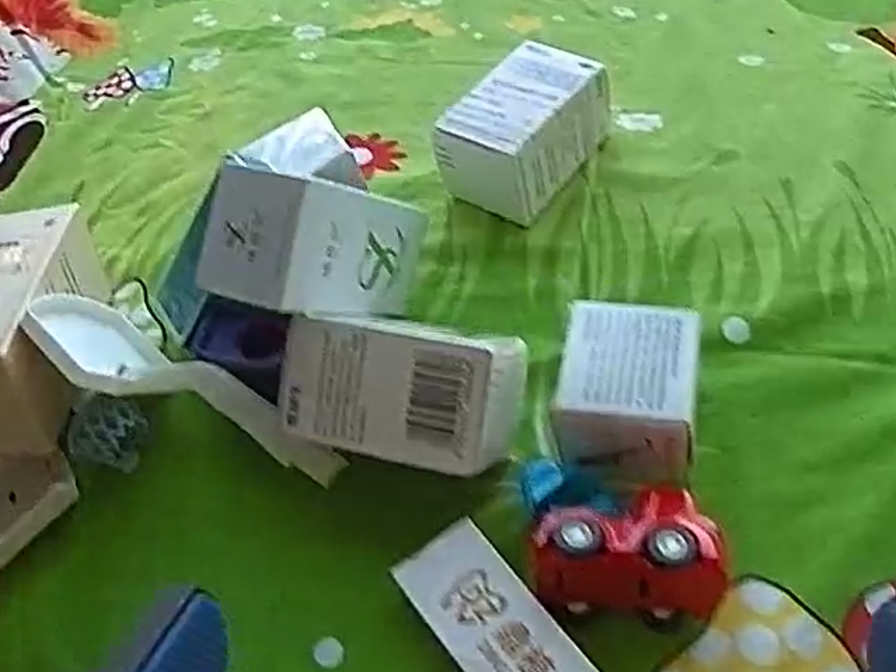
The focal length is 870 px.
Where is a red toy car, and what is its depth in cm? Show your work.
Pixel: (656, 557)
Edges: (530, 553), (727, 553)
Size in pixels = 727 - 530 = 197 px
Actual size ≈ 5.4 cm
Depth = focal length * actual size / size in pixels = 870 * 5.4 / 197 = 23.8 cm
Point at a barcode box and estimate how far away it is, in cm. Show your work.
Pixel: (398, 393)
Edges: (282, 376), (519, 412)
Size in pixels = sqrt((519 - 282)^2 + (412 - 376)^2) = 240 px
Actual size ≈ 7.5 cm
Depth = focal length * actual size / size in pixels = 870 * 7.5 / 240 = 27.2 cm
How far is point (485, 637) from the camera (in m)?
0.235
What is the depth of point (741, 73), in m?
0.399
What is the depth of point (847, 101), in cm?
38.1
